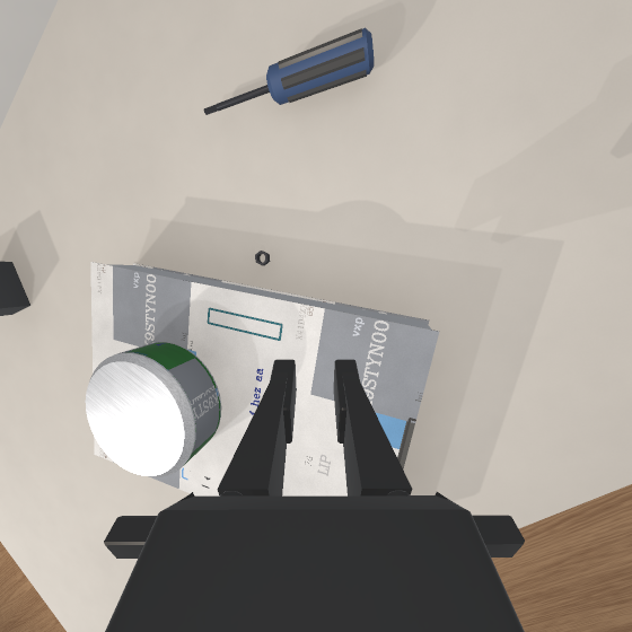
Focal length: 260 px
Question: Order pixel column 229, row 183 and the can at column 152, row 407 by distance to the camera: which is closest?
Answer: can at column 152, row 407

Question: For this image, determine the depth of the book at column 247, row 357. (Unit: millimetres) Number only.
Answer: 177

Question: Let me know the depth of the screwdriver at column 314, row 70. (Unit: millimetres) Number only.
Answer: 153

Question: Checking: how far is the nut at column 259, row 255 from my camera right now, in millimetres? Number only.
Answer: 199

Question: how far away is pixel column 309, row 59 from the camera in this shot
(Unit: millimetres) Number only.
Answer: 152

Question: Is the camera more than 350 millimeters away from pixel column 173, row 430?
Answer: No

